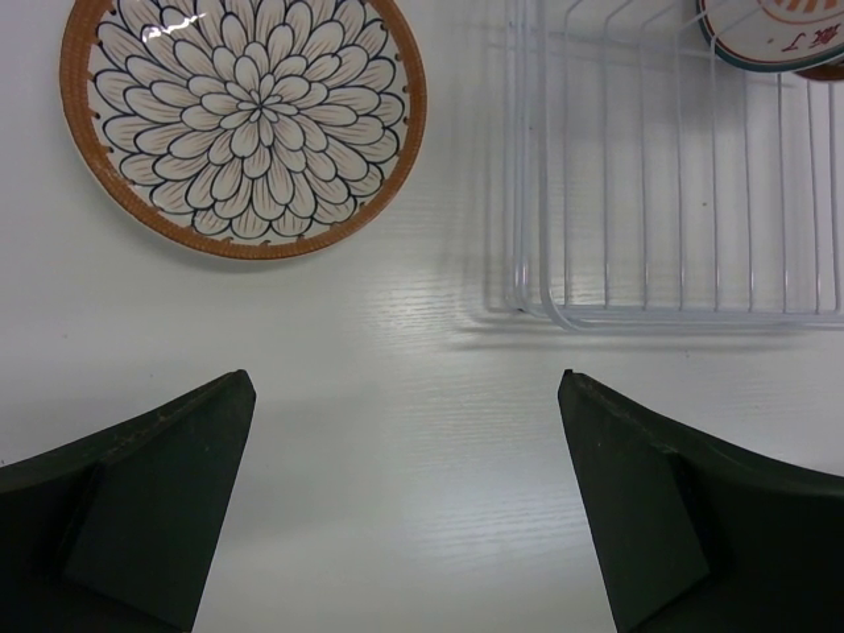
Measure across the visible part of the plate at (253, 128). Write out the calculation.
Actual size ≈ 19.5 cm
Edges: (71, 129), (422, 129)
Size in the image = 422 − 71 = 351 px
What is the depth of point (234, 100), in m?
0.321
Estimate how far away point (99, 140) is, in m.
0.283
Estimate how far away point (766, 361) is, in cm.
40.0
